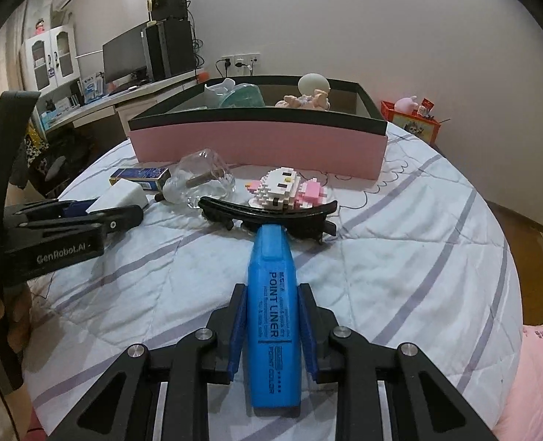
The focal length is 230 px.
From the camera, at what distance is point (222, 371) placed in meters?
0.060

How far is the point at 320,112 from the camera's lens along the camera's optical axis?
0.169 m

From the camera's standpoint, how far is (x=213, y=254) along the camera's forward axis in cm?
13.6

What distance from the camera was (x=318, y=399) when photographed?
0.074m

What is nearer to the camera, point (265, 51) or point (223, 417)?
point (223, 417)

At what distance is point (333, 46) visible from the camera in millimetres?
946

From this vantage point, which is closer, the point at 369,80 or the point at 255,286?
the point at 255,286

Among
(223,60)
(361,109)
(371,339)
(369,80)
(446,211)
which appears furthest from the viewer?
(223,60)

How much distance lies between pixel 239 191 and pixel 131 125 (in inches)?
6.46

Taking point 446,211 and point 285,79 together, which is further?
point 285,79

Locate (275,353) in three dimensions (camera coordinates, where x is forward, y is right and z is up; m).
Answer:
(0.083, 0.002, -0.055)

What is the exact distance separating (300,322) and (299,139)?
0.151m

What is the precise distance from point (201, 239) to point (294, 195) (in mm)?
68

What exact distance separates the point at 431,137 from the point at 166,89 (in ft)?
4.577

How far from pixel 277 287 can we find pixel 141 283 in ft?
0.275

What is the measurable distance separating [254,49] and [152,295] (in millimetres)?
1408

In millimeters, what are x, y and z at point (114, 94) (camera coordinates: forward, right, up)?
(1100, -1067, 883)

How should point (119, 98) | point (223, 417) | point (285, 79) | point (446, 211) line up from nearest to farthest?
1. point (223, 417)
2. point (446, 211)
3. point (285, 79)
4. point (119, 98)

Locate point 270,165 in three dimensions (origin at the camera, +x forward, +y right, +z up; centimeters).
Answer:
(21.4, -0.1, 5.2)

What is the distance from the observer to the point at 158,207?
0.171 m

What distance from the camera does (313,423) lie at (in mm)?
65

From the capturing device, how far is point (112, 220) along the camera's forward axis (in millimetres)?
136

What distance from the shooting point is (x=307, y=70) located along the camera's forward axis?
3.564ft
